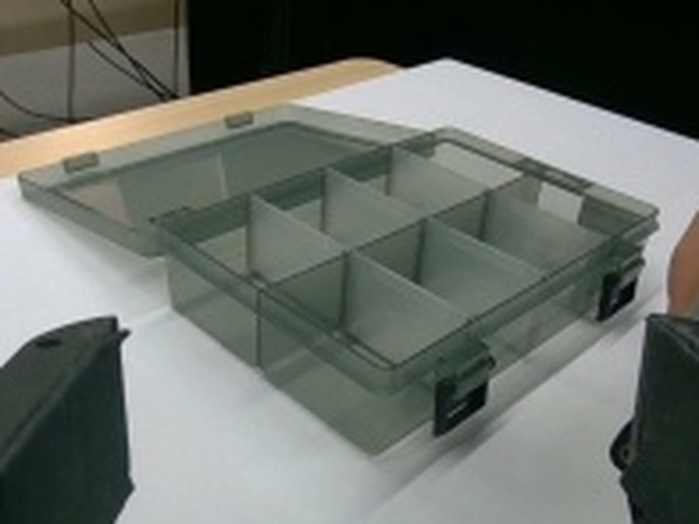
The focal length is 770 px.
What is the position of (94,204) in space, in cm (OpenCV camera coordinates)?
(-13.6, -3.0, 40.9)

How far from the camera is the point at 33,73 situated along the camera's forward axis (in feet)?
7.52

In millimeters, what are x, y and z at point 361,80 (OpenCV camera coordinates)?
(10, -159, 692)

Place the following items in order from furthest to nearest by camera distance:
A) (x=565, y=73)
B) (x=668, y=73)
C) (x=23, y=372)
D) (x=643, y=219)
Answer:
(x=565, y=73) > (x=668, y=73) > (x=643, y=219) > (x=23, y=372)

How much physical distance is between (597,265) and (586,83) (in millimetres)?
864

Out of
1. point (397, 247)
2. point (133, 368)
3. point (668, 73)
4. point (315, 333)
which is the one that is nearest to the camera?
point (315, 333)

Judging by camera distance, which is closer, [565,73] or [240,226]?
[240,226]

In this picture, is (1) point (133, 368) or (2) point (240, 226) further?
(2) point (240, 226)

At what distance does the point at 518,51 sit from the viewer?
119.4 centimetres

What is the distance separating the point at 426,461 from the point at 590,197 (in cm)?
18.1

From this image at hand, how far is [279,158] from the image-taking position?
1.595 feet

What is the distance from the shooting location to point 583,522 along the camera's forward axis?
256 mm

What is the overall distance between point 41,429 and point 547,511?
8.76 inches

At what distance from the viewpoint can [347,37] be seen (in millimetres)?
1456

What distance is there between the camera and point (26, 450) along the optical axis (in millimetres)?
66

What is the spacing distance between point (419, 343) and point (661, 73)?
2.874 feet

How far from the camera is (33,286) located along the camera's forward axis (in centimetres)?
34.6

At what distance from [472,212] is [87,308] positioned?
18.1 centimetres

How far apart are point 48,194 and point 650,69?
877mm

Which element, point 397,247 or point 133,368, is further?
point 397,247

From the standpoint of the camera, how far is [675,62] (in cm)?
101.9

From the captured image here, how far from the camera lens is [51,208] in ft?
1.31

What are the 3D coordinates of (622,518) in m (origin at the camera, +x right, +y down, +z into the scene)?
(0.092, 0.087, 0.259)
